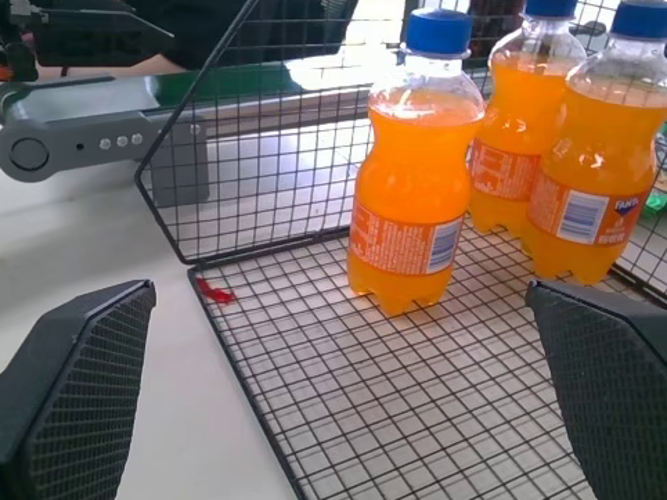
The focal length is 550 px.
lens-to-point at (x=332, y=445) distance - 24.5 centimetres
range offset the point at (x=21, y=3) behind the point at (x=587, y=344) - 19.2 centimetres
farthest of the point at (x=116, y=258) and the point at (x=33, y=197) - the point at (x=33, y=197)
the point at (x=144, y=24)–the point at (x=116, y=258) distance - 14.8 centimetres
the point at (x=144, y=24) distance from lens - 31.7 centimetres
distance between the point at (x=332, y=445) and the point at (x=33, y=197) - 32.3 centimetres
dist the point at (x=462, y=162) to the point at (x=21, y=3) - 24.5 centimetres
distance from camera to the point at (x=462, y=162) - 28.7 centimetres
